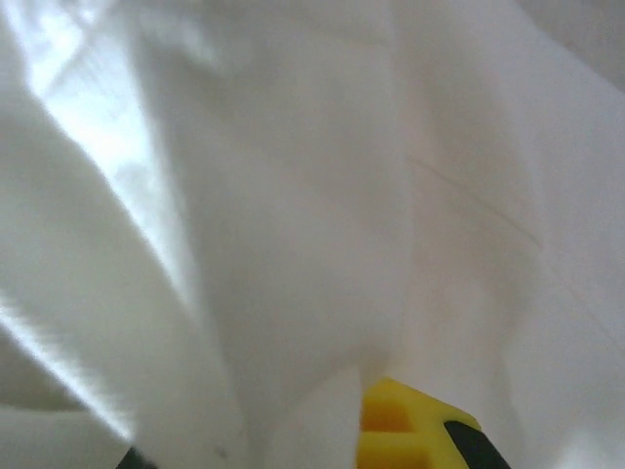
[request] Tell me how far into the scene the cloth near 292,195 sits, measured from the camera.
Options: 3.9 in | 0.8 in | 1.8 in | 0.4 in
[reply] 3.9 in
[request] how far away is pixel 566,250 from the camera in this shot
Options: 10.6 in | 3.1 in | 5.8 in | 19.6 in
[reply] 5.8 in
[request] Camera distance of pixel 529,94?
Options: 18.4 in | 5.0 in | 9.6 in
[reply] 5.0 in
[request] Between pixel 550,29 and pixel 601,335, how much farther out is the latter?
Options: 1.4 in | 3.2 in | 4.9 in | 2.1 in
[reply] 1.4 in
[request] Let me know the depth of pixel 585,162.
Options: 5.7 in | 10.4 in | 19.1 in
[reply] 5.7 in
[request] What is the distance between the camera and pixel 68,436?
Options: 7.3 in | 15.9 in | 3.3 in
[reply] 3.3 in
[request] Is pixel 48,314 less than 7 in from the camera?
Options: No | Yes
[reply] Yes
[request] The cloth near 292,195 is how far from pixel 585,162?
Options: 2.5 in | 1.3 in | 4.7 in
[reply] 4.7 in
